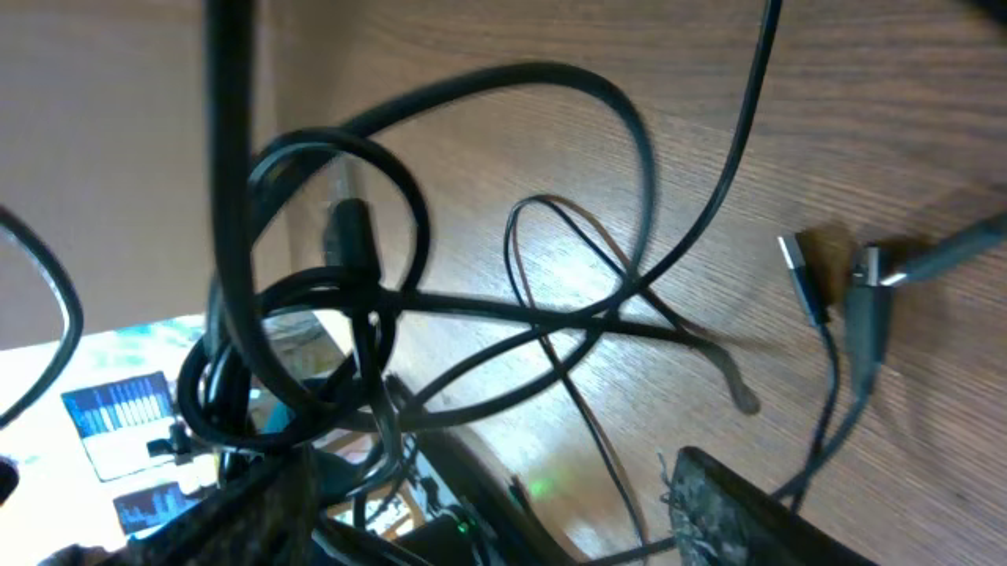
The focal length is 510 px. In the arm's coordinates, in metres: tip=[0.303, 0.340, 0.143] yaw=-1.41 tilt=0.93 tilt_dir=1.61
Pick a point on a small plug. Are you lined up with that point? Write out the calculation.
Small plug: pixel (809, 297)
Where the gripper would land if lowered straight down: (841, 298)
Offset right in the image: about -0.009 m
Offset up in the image: about -0.002 m
Image right, in the arm's axes = (cos(yaw), sin(yaw)) = (cos(-1.41), sin(-1.41)) = (0.160, -0.987)
Image up, in the arm's axes = (-sin(yaw), cos(yaw)) = (0.987, 0.160)
Move = offset right * image right + offset up * image up = -0.009 * (0.160, -0.987) + (-0.002) * (0.987, 0.160) = (-0.003, 0.009) m
New position = tip + move = (0.303, 0.340) + (-0.003, 0.009) = (0.300, 0.349) m
Length of the move = sqrt((-0.003)^2 + 0.009^2) = 0.009 m
Lined up (within 0.02 m)? 0.009 < 0.02, so yes
